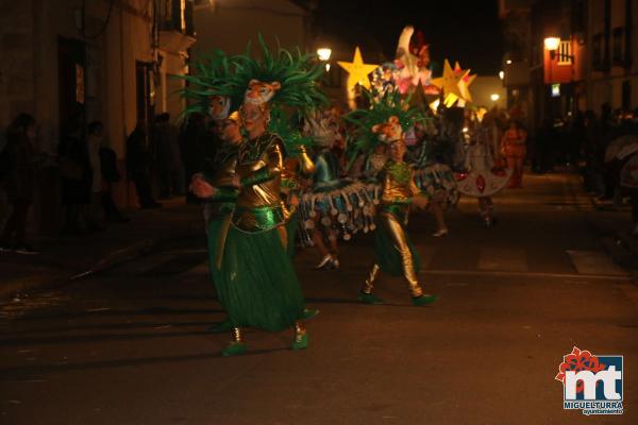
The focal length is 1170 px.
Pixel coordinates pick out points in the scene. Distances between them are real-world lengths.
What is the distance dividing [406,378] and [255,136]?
2276 mm

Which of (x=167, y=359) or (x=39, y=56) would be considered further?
(x=39, y=56)

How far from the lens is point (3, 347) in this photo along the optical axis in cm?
916

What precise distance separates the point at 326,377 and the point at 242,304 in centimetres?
115

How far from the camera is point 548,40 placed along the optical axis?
43.7 metres

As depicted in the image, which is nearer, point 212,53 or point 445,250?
point 212,53

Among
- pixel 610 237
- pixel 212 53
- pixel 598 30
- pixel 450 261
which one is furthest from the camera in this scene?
pixel 598 30

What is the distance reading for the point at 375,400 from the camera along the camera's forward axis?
7.29m

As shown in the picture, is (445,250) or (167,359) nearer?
(167,359)

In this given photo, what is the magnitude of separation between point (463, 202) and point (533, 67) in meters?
41.6

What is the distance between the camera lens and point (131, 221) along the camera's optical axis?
2034cm

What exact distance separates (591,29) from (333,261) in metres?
33.1

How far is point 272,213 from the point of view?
8.96 metres

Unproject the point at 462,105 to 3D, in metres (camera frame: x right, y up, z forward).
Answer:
(3.14, 2.34, 25.69)

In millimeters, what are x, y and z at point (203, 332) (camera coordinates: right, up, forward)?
(-973, -1009, 9875)

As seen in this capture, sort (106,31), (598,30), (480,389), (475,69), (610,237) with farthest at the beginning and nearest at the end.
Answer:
(475,69) > (598,30) > (106,31) > (610,237) > (480,389)

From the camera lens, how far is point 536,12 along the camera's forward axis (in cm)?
6397

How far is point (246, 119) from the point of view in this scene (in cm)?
902

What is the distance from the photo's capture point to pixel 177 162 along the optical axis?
2575cm

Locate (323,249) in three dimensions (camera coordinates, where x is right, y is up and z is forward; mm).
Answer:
(58, -441, 14086)

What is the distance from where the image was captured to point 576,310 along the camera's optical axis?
10.9 m

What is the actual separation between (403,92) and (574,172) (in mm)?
18491

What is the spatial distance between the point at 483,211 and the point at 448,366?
11.5 m
